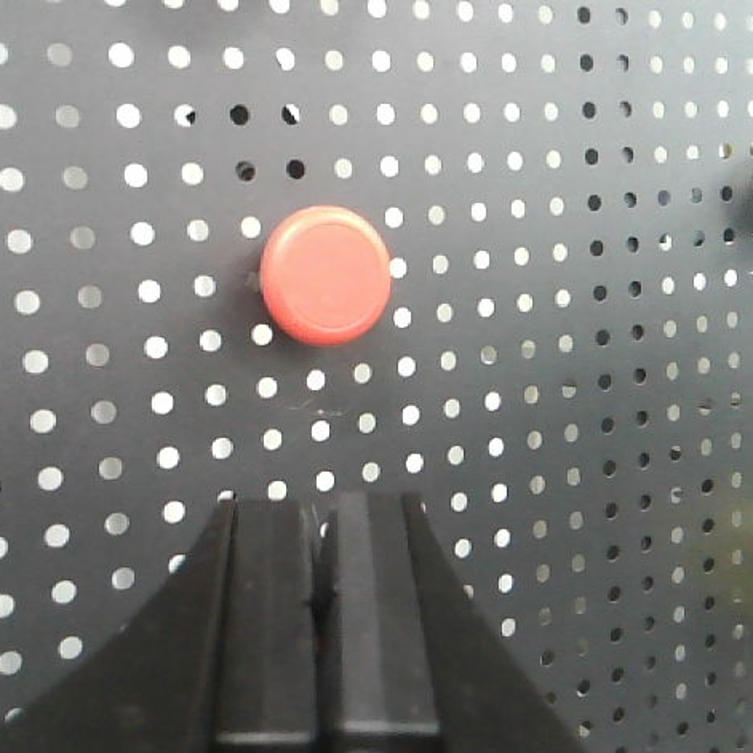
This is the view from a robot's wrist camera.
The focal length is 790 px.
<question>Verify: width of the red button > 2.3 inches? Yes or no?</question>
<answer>No</answer>
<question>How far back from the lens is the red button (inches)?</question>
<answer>8.8</answer>
